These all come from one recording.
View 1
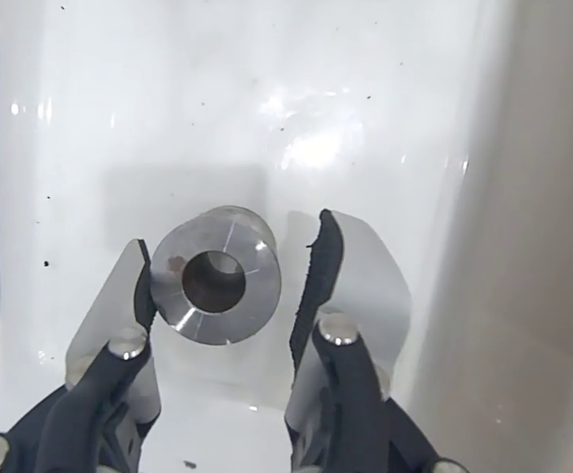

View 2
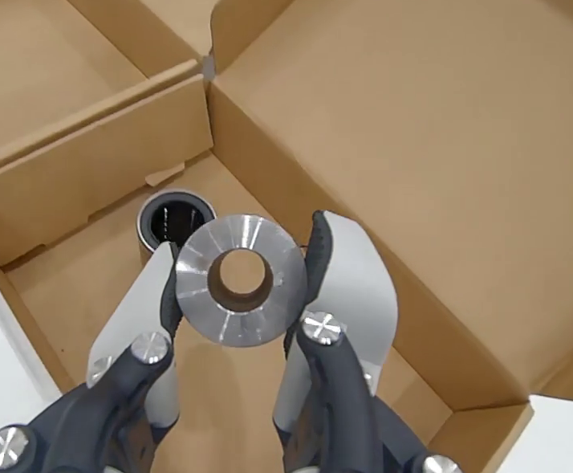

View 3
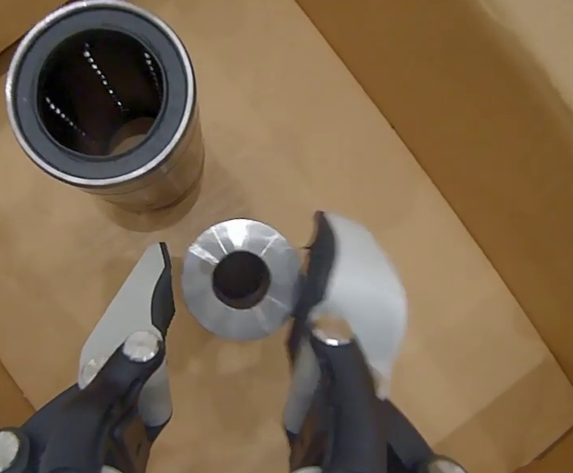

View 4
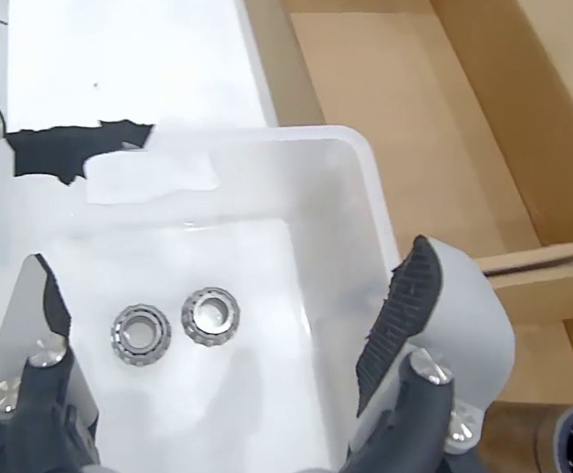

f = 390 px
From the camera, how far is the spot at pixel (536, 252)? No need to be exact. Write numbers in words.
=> two hundred fifty-six millimetres
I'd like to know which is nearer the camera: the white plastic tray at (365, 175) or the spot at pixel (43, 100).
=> the white plastic tray at (365, 175)
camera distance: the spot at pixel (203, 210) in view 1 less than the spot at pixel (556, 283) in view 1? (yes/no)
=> no
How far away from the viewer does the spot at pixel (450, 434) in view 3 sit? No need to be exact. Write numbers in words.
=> one hundred eighty millimetres
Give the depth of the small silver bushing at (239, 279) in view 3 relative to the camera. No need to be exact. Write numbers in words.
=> one hundred seventeen millimetres
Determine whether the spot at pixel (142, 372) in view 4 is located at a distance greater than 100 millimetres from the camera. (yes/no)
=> yes
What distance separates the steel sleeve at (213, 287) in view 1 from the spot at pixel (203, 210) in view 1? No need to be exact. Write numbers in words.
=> fifty millimetres
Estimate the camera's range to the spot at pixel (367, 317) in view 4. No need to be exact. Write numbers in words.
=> two hundred twelve millimetres
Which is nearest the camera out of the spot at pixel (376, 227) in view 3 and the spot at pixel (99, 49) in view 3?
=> the spot at pixel (99, 49) in view 3
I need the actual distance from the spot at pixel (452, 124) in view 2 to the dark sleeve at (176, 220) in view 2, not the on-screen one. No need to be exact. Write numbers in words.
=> one hundred ninety-two millimetres
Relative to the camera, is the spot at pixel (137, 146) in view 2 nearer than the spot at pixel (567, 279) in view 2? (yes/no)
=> no
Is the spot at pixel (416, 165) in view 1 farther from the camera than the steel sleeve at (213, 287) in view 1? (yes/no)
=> yes
